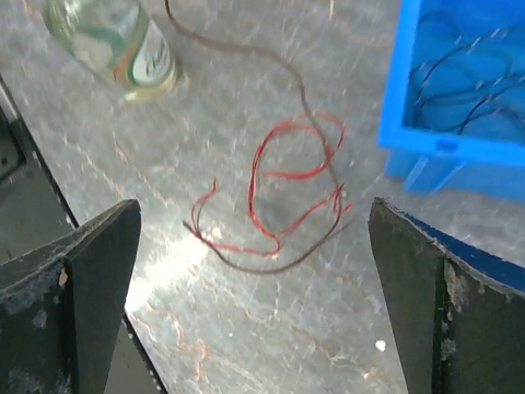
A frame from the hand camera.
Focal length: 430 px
<question>Quick one: lateral offset from the jaws to the blue bin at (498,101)?
A. right: 190 mm B. left: 190 mm</question>
<answer>A</answer>
<question>From the fingertips, how far forward (along the gripper axis) is the blue bin?
A. 238 mm B. 161 mm C. 109 mm D. 352 mm</question>
<answer>B</answer>
